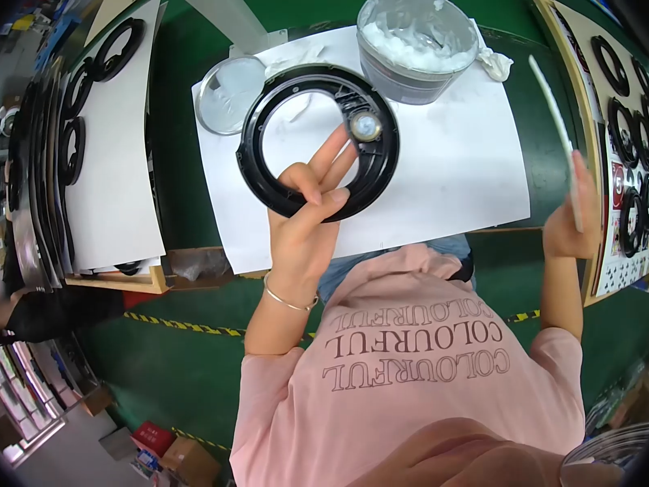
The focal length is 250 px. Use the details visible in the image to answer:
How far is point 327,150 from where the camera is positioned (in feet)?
0.685

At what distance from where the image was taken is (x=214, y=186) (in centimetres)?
35.0

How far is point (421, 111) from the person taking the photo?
0.277m

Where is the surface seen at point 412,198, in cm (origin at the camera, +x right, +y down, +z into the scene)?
(11.6, -5.9, 31.0)

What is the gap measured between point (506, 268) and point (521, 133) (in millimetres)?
1024

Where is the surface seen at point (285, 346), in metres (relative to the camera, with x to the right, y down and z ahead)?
(-0.053, 0.140, 0.317)

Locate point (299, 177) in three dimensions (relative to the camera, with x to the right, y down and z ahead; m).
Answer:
(-0.020, -0.052, 0.191)

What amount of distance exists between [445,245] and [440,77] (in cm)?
32.3

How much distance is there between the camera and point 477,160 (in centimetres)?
27.9

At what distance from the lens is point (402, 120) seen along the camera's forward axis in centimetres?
28.7

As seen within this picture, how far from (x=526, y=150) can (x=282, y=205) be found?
0.357 m

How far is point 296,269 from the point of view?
0.231 m

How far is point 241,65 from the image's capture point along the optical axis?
29.4 cm

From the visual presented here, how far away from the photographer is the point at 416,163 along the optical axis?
29.8cm

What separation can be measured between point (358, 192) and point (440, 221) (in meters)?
0.167

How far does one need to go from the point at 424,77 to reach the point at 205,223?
36.8cm

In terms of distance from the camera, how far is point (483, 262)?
96.4 centimetres
